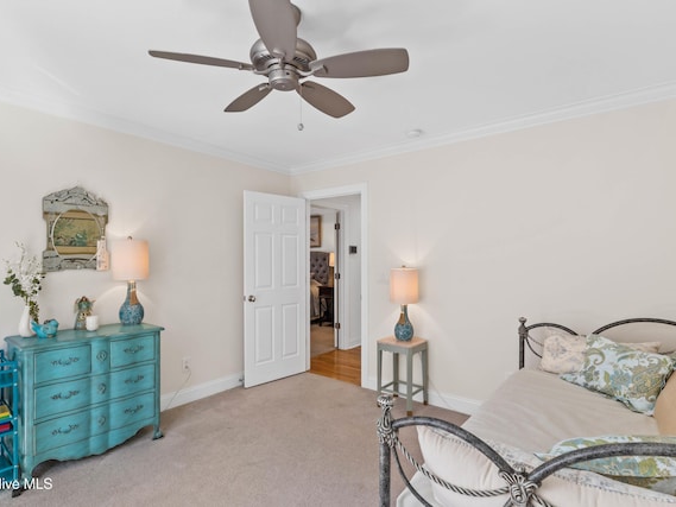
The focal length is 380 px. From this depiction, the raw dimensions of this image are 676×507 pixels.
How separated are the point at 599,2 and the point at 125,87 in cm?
272

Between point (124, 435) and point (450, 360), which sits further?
point (450, 360)

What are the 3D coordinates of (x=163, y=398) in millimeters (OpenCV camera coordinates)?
(-1583, 1313, 3425)

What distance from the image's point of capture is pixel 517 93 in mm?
2733

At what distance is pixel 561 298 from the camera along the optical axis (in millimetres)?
3077

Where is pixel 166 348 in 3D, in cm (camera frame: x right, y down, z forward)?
(-158, 88, 350)

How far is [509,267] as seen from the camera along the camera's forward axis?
130 inches

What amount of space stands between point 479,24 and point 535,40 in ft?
1.27

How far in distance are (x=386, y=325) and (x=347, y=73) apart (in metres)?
2.76

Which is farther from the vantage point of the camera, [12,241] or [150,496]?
[12,241]

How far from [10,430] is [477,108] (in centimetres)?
382

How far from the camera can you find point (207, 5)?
1.73 metres

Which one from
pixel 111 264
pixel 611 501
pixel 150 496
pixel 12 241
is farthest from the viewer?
pixel 111 264

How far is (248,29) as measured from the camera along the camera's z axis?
1.90m

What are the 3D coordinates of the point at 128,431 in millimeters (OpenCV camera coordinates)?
(-1523, 1297, 2744)

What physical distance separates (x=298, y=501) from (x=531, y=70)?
115 inches

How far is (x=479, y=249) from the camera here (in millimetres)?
3444

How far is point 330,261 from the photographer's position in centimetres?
745

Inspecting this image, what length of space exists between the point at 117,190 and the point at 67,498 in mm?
2199

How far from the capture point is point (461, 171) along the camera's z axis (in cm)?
354

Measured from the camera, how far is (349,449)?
2.77 m

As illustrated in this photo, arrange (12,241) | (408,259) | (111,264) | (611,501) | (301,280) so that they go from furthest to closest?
(301,280) > (408,259) > (111,264) > (12,241) > (611,501)

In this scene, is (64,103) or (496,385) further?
(496,385)
